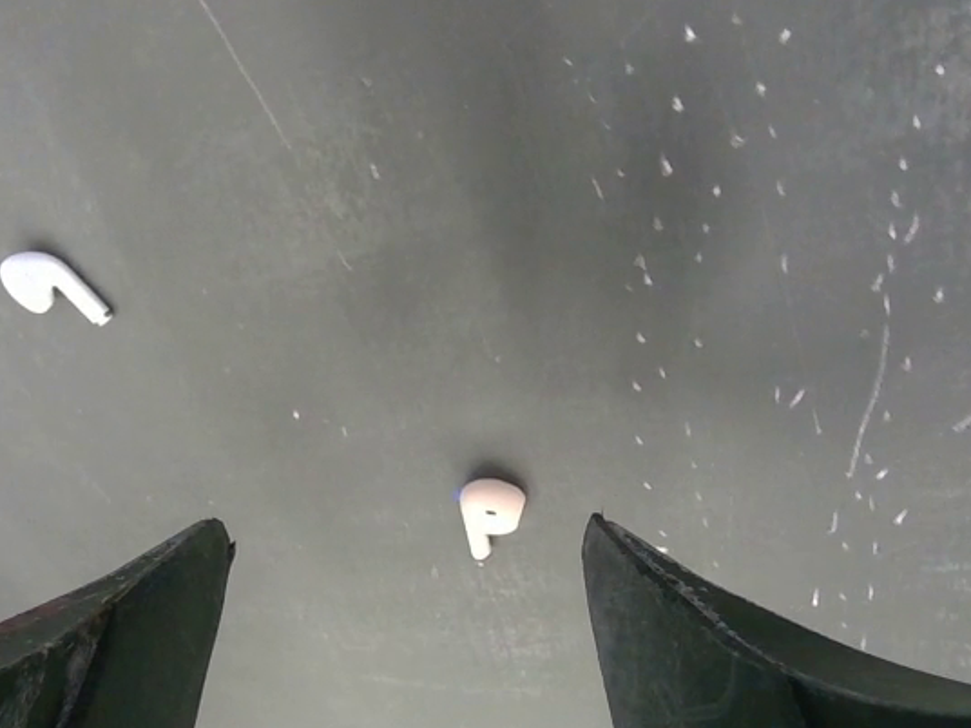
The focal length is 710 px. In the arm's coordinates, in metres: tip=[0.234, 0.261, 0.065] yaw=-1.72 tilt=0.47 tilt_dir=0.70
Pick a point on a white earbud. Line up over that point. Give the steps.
White earbud: pixel (490, 502)
Where the gripper would land: (478, 411)
Offset right in the picture ≈ 0.007 m
Offset up in the picture ≈ -0.022 m
Picture right, in the arm's axes = (cos(yaw), sin(yaw)) = (cos(-1.72), sin(-1.72)) = (-0.149, -0.989)
Picture up, in the arm's axes = (-sin(yaw), cos(yaw)) = (0.989, -0.149)
Move = offset right × picture right + offset up × picture up = 0.007 × (-0.149, -0.989) + (-0.022) × (0.989, -0.149) = (-0.023, -0.004) m
Target = tip + move = (0.234, 0.261) + (-0.023, -0.004) = (0.211, 0.257) m
Distance to move = √((-0.023)² + (-0.004)²) = 0.023 m
Lined up before moving (within 0.02 m)? 0.023 ≥ 0.02, so no
